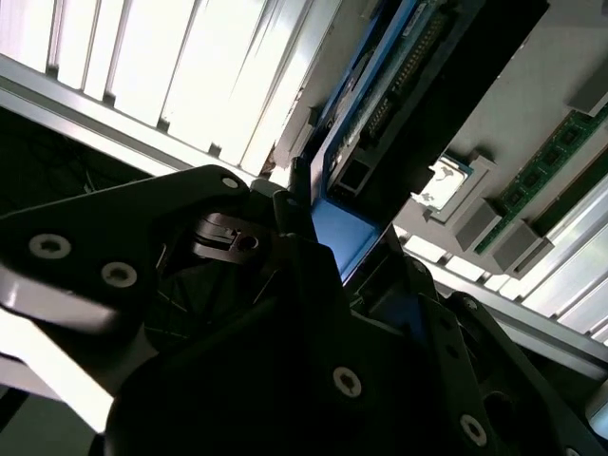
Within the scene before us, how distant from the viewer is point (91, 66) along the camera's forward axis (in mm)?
248

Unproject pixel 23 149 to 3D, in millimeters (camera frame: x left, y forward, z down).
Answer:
(885, 1176, -243)

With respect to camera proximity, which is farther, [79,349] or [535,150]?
[535,150]

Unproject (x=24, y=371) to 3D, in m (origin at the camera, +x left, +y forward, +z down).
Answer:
(0.054, 0.072, 0.028)

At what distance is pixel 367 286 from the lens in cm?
13.3

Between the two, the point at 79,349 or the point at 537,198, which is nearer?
the point at 79,349

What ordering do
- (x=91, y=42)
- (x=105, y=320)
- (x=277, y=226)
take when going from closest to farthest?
(x=105, y=320) → (x=277, y=226) → (x=91, y=42)

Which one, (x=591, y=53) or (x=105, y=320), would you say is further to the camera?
(x=591, y=53)

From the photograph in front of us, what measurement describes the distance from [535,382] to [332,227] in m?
0.07

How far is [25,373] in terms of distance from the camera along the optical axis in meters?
0.07

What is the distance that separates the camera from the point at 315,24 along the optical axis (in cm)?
22.8

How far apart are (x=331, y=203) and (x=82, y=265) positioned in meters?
0.07

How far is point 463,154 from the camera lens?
0.25 meters

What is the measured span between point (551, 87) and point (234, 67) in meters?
0.20

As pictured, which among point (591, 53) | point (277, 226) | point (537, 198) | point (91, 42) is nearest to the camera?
point (277, 226)

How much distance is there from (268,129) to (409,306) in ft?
0.62

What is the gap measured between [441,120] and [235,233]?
65 millimetres

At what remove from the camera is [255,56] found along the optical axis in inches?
9.39

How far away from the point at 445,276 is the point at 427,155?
0.23m

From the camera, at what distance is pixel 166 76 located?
9.76 inches

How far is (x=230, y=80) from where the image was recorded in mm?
247

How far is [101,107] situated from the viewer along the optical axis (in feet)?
0.85

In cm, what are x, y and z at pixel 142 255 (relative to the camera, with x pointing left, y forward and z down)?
(3.1, 7.2, 0.6)
